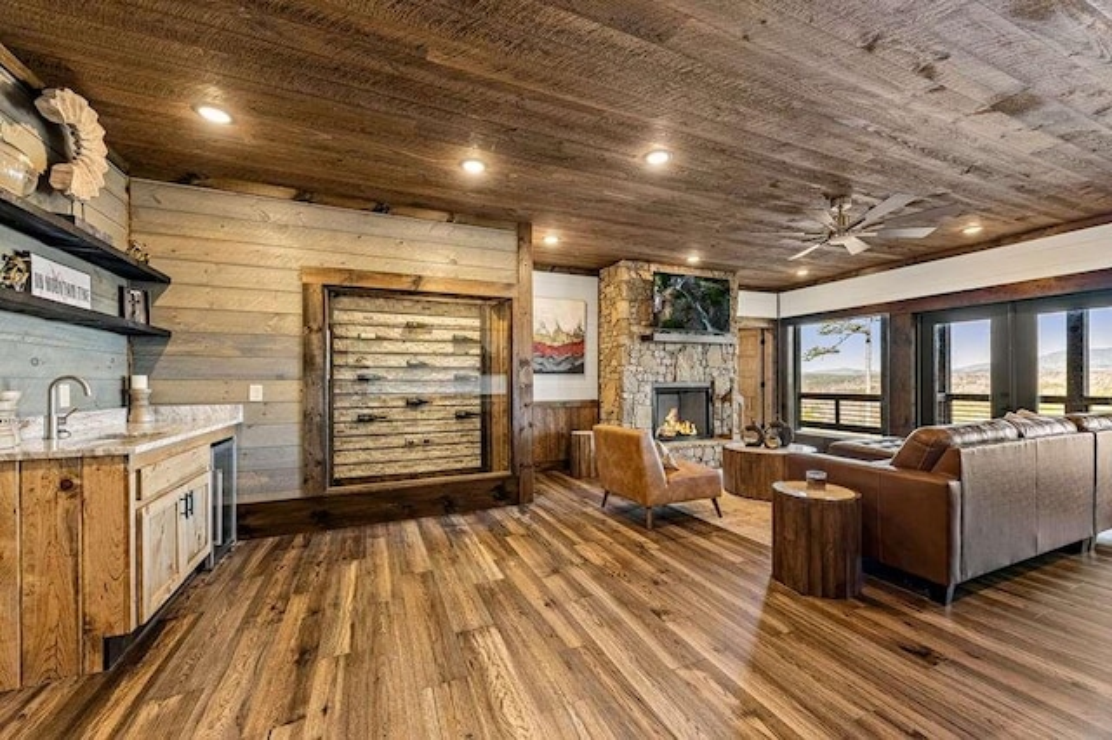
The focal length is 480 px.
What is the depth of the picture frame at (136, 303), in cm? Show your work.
Edge pixels: (135, 288), (135, 323)
Physical size ≈ 24.4 cm
Apparent size = 323 − 288 = 35 px
Depth = focal length × physical size ÷ apparent size = 480 × 24.4 ÷ 35 = 334.6 cm
